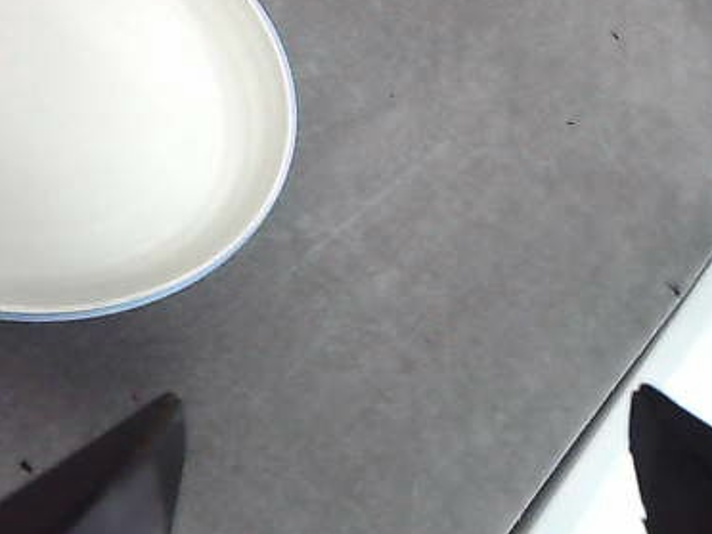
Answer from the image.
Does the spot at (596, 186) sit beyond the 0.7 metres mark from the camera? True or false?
false
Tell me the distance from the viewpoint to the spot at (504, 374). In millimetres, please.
roughly 401 millimetres
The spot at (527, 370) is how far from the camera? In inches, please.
roughly 16.0 inches
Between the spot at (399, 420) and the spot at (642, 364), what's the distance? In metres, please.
roughly 0.136 metres
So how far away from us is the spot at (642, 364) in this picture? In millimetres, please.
roughly 429 millimetres
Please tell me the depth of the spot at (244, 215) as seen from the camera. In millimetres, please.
roughly 326 millimetres
